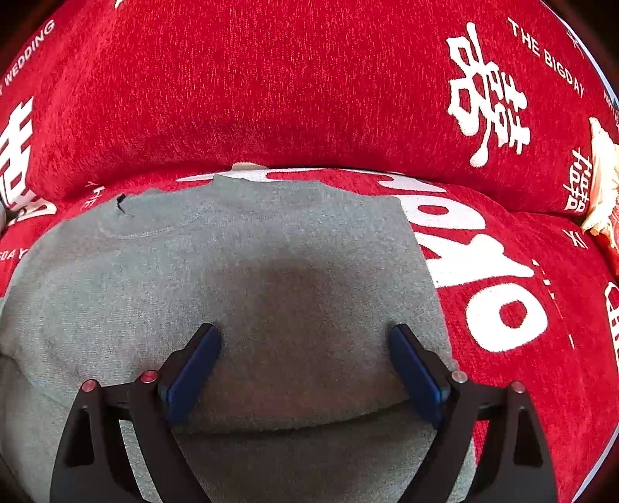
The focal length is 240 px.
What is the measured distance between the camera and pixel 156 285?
136mm

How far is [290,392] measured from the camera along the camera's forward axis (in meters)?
0.09

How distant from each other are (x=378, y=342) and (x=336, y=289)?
0.04 metres

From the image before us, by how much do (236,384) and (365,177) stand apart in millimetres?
257

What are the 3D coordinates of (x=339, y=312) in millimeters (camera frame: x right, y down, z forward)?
(19, 25, 122)

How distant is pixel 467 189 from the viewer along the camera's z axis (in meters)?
0.27

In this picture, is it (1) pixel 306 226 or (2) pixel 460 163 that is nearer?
(1) pixel 306 226

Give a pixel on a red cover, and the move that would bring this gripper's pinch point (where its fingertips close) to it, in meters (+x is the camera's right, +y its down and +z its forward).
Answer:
(270, 96), offset (-0.032, -0.194, 0.053)

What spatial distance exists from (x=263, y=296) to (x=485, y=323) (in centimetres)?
15.4

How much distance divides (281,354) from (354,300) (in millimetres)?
49

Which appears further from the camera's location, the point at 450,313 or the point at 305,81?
the point at 305,81

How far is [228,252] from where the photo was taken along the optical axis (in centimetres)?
15.6

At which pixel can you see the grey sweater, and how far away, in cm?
(231,279), 14.1 cm

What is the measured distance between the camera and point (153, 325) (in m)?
0.12

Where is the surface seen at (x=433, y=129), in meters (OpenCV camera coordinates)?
(0.143, -0.149, 0.203)

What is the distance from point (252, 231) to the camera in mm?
169

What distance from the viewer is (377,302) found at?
124mm

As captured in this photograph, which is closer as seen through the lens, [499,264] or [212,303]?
[212,303]

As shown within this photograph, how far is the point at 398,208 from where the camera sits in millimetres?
184
